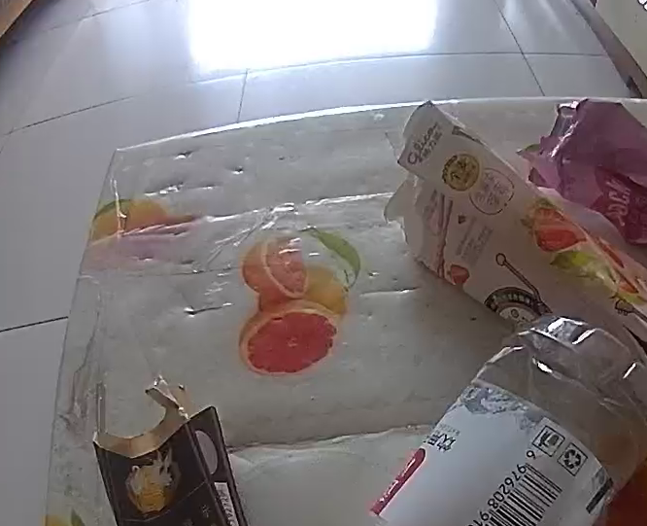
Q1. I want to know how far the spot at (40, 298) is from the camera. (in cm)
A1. About 90.5 cm

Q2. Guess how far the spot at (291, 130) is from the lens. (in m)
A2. About 0.346 m

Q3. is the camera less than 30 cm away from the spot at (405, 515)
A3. Yes

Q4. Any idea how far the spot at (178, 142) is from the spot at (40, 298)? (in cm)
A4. About 67.8 cm

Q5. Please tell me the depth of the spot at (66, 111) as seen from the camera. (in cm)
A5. About 127.9 cm

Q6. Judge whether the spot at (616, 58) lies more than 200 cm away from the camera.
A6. No

